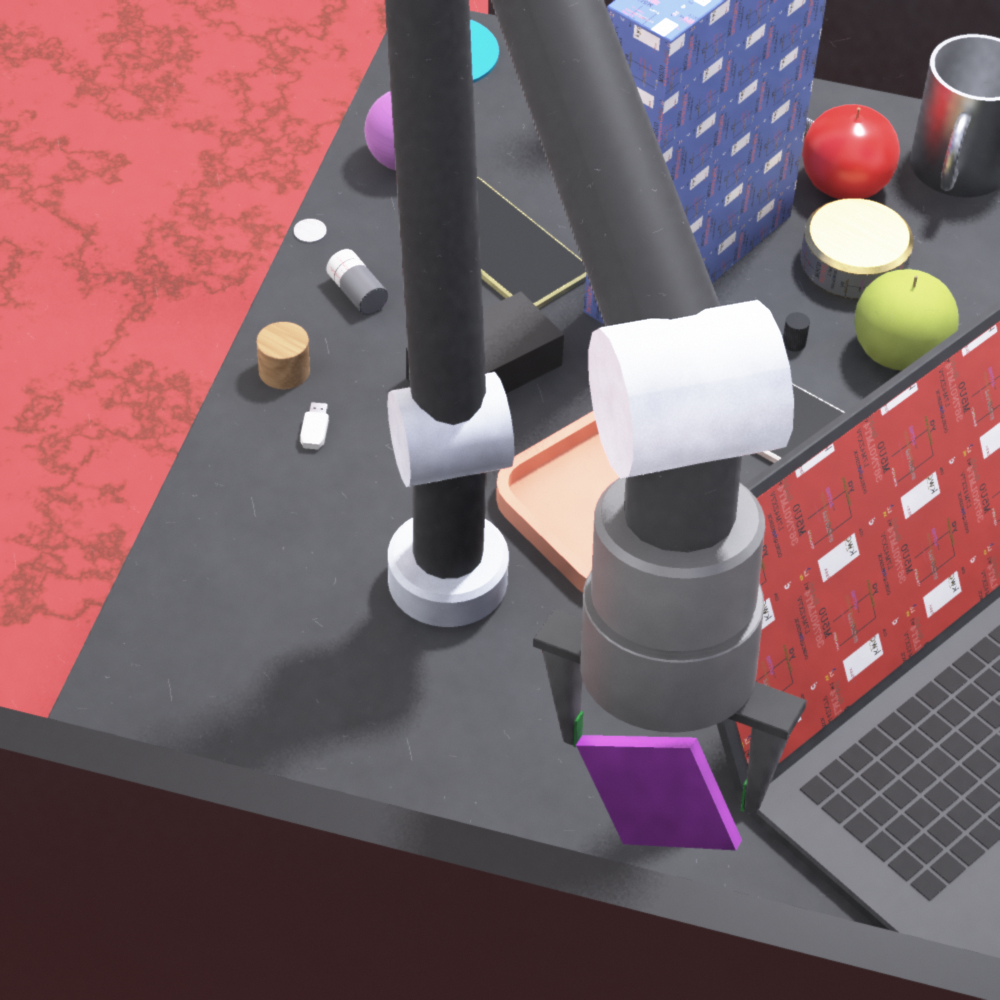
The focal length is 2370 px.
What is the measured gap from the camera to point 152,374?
2.815m

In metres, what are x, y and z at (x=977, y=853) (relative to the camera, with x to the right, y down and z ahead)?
(0.304, 0.225, 1.508)

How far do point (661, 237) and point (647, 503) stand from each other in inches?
4.42

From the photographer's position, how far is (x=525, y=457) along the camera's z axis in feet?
5.604

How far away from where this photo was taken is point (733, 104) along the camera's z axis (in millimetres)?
1713

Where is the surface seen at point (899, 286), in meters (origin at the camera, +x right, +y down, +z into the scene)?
(0.296, -0.158, 1.758)

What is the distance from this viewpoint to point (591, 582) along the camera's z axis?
105.7 cm

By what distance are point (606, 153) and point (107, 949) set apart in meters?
0.436

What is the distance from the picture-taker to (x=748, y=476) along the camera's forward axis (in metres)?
1.726

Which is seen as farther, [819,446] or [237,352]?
[237,352]

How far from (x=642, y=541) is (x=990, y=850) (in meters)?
0.589

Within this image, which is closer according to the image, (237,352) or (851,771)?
(851,771)

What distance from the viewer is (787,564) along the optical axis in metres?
1.499

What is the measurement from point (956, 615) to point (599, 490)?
0.888 ft

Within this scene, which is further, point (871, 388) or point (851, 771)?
point (871, 388)

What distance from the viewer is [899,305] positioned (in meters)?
1.750

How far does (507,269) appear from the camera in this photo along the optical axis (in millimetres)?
1847
